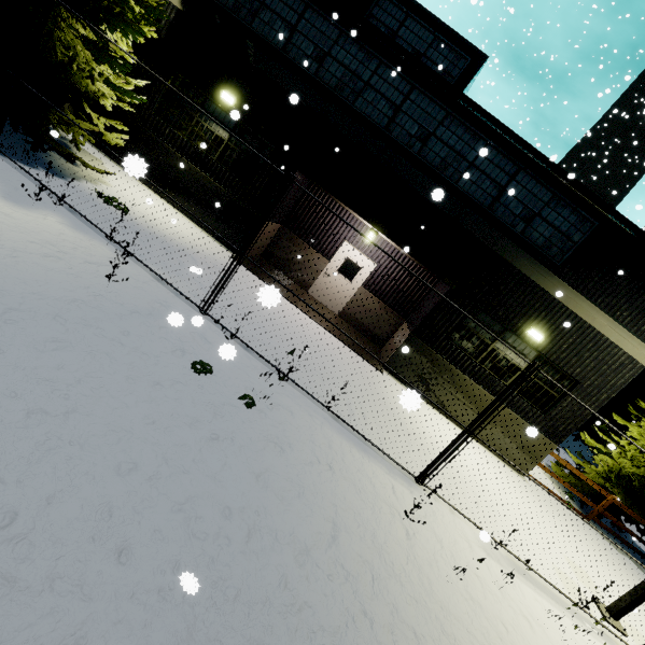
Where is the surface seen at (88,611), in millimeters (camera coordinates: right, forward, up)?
(-1561, 2358, -1926)

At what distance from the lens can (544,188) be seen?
986cm

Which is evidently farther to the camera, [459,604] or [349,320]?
[349,320]

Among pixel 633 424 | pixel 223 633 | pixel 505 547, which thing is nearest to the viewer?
pixel 223 633

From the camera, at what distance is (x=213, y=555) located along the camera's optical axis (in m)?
3.17

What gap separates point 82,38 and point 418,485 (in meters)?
12.5

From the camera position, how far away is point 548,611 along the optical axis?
19.5 ft

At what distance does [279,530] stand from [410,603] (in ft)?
6.20

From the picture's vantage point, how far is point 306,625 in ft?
10.5

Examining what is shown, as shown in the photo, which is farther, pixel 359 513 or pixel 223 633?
pixel 359 513

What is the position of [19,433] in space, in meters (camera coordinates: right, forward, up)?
(-2.57, 2.96, -0.94)

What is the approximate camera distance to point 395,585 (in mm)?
4254

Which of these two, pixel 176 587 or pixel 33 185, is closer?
pixel 176 587

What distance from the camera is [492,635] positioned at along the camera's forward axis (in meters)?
4.61

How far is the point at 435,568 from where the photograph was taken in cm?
500

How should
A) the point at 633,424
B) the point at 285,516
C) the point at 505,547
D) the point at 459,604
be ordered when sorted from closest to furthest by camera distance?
the point at 285,516
the point at 459,604
the point at 505,547
the point at 633,424

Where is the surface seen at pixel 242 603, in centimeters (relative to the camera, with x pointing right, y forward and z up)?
(-68, 300, -239)

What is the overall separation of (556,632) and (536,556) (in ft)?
6.53

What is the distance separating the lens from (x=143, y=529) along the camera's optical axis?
2.97 meters

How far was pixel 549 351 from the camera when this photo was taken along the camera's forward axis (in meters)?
10.6

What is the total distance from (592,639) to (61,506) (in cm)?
861

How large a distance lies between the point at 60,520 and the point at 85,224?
592cm

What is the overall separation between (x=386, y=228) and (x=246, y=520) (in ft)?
29.6
